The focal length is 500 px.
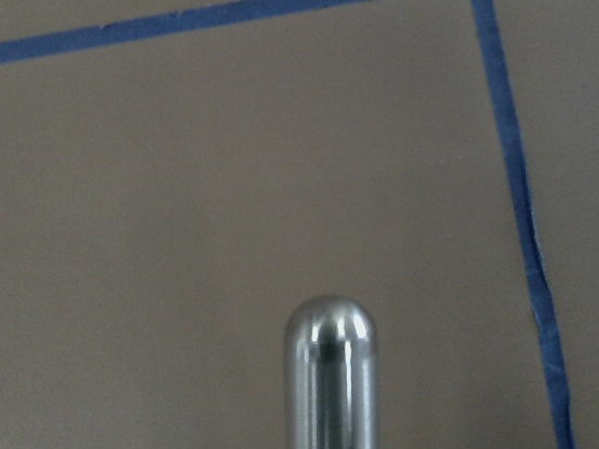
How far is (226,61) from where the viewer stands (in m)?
0.21

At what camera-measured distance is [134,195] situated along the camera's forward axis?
21.2 centimetres

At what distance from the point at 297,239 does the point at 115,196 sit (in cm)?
7.9

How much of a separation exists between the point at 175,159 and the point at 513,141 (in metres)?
0.14

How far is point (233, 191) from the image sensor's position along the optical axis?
0.21m

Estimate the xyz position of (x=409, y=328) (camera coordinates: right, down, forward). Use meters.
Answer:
(0.047, 0.044, 0.212)

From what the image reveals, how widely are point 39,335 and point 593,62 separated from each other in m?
0.26

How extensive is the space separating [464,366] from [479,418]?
23mm

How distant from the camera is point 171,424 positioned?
0.695 feet

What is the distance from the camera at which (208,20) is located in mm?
213

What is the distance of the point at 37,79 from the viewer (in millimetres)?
211

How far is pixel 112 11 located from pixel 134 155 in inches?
2.43

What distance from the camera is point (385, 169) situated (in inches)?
8.38

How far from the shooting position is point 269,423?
211mm

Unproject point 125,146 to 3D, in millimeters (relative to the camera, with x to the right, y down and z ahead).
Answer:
(-74, -33, 212)

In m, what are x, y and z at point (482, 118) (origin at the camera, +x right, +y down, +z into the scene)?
(0.077, -0.045, 0.214)

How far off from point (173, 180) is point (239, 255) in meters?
0.04

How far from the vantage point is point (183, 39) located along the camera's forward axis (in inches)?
8.36
